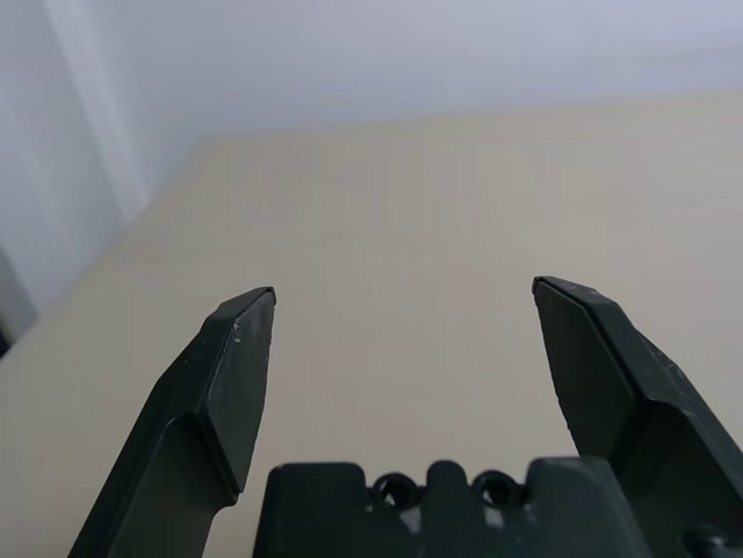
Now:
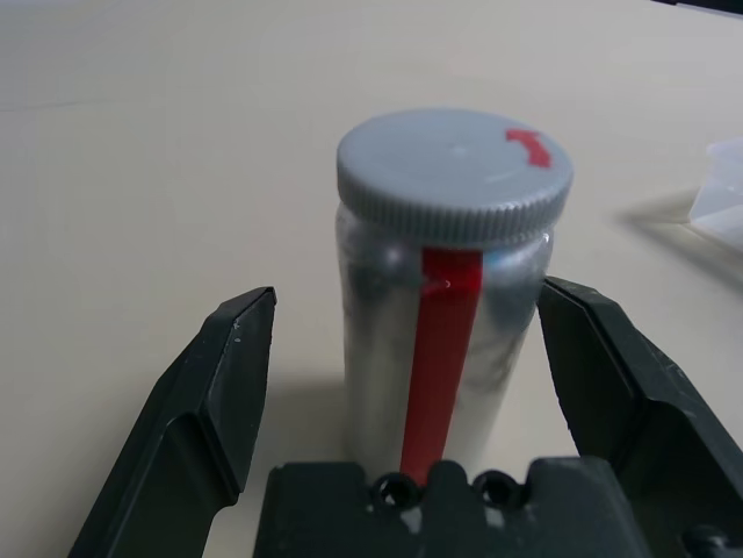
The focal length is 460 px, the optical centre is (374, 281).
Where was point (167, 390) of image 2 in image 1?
on the gripper
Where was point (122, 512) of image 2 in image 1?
on the gripper
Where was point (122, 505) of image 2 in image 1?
on the gripper
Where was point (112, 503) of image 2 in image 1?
on the gripper
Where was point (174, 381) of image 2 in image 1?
on the gripper
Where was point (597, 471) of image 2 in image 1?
on the gripper
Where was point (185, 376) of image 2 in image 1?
on the gripper
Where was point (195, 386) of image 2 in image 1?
on the gripper
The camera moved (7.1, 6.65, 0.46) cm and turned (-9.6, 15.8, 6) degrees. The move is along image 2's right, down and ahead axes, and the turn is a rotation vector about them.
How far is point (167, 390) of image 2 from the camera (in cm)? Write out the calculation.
In image 1: it moves with the camera, so can't triangulate
Depth by eye ~ 8.1 cm
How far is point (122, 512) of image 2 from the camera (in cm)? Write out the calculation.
In image 1: it moves with the camera, so can't triangulate
Depth by eye ~ 6.3 cm
